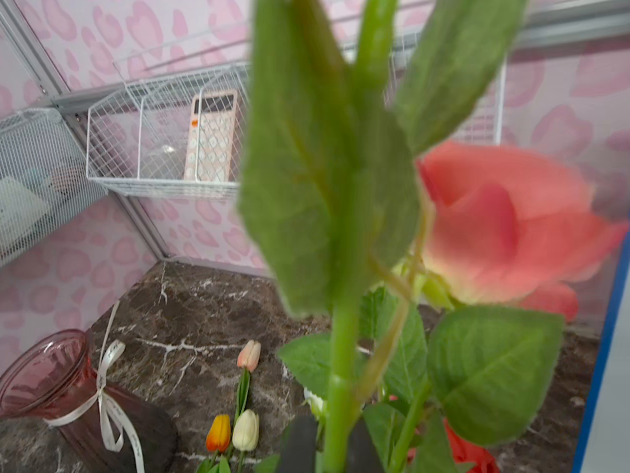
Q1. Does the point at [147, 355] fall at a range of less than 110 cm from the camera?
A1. yep

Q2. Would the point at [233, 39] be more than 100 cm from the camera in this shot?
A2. nope

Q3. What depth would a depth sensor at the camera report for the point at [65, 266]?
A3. 75.2 cm

